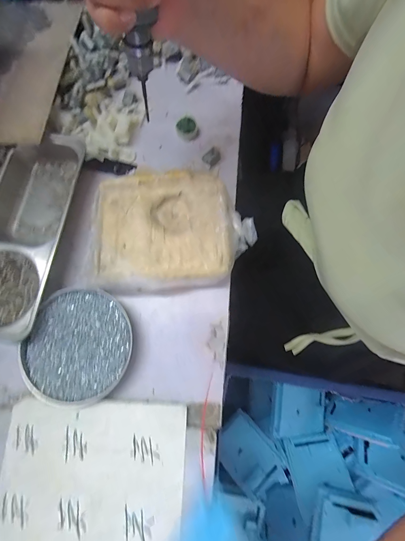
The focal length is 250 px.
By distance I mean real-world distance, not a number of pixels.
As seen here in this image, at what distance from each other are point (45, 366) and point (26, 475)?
0.122 metres

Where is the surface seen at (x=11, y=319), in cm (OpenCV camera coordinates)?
(-24.0, 6.2, 31.9)

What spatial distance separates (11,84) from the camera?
0.381 m

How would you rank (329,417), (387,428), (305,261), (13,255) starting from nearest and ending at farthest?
(13,255), (305,261), (387,428), (329,417)

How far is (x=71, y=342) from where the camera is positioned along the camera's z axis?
32.0 cm

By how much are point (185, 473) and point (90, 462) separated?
4.39 inches

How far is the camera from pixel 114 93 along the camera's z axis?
425mm

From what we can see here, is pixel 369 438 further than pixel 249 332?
Yes

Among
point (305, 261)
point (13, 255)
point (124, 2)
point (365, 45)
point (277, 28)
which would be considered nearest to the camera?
point (124, 2)

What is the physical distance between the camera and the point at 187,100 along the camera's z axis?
0.430 meters

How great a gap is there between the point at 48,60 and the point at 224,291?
1.497 ft

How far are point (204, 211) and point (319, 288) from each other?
9.50 inches

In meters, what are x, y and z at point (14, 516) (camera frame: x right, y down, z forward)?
(-0.211, 0.276, 0.285)

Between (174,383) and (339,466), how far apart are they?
58.7cm

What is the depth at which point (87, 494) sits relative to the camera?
0.290 m

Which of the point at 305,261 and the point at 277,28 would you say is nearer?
the point at 277,28

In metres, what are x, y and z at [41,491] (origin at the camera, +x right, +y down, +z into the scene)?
(-0.185, 0.254, 0.292)

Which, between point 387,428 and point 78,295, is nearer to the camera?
point 78,295

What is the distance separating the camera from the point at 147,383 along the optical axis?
31.6cm

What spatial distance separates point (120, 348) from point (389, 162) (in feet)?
1.081

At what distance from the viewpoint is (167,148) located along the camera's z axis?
1.369 feet

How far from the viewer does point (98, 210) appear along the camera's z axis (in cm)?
35.4

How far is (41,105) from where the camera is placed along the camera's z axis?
43.1 centimetres
